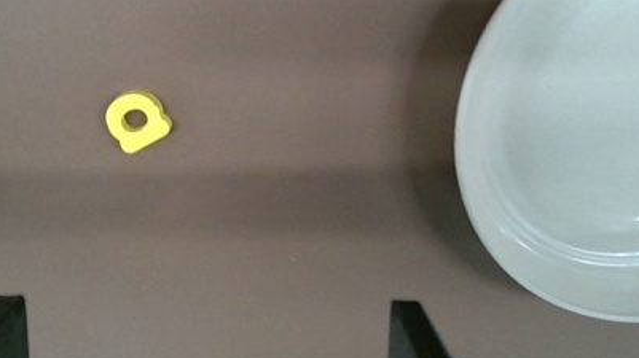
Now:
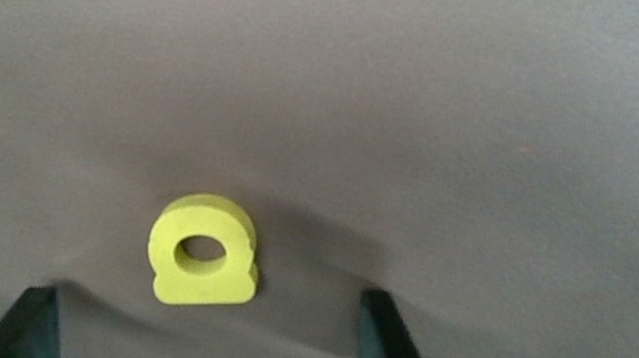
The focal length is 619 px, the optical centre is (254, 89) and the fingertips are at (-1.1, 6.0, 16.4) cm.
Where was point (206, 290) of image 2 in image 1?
[146, 137]
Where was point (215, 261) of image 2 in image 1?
[143, 120]
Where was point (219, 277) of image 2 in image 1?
[148, 128]
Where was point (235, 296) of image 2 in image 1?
[160, 134]
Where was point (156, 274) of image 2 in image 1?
[119, 140]
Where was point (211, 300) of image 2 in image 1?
[150, 141]
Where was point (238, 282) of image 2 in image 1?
[158, 126]
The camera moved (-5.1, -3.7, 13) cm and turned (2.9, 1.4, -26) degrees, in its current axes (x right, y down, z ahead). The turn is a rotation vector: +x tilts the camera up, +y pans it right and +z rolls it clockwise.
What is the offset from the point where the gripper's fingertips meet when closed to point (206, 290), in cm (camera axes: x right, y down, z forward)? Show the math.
Same point in image 1: (146, 137)
Lens distortion: small
Corrected for the turn = (146, 137) rotated by (-2.9, -1.4, 26) degrees = (113, 112)
Shift in y = 112 - 290 = -178 px
Pixels from centre = 112 - 89 = 23 px
Depth = (focal length * move down - pixels from centre * move ahead) / shift = (619 * (-3.7) - 23 * 13) / (-178) = (-2290.3 - 299) / (-178) = -2589.3 / (-178) = 14.5 cm
Right of the camera = (x - centre x) * depth / focal length = (206 - 254) * 14.5 / 619 = -1.1 cm
Down from the camera = (y - centre y) * depth / focal length = (290 - 89) * 14.5 / 619 = 4.7 cm
From the fingertips = (right, down, depth) - fingertips = (-1.1, 4.7, 14.5) - (-1.1, 6.0, 16.4) = (0.0, -1.3, -1.9) cm
Is that point where the fingertips would close? maybe
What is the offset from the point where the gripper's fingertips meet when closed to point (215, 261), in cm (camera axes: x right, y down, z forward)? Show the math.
Same point in image 1: (143, 120)
Lens distortion: small
Corrected for the turn = (143, 120) rotated by (-2.9, -1.4, 26) degrees = (118, 95)
Shift in y = 95 - 261 = -166 px
Pixels from centre = 95 - 89 = 6 px
Depth = (focal length * move down - pixels from centre * move ahead) / shift = (619 * (-3.7) - 6 * 13) / (-166) = (-2290.3 - 78) / (-166) = -2368.3 / (-166) = 14.3 cm
Right of the camera = (x - centre x) * depth / focal length = (215 - 254) * 14.3 / 619 = -0.9 cm
Down from the camera = (y - centre y) * depth / focal length = (261 - 89) * 14.3 / 619 = 4.0 cm
From the fingertips = (right, down, depth) - fingertips = (-0.9, 4.0, 14.3) - (-1.1, 6.0, 16.4) = (0.2, -2.0, -2.1) cm
Is that point where the fingertips would close? no
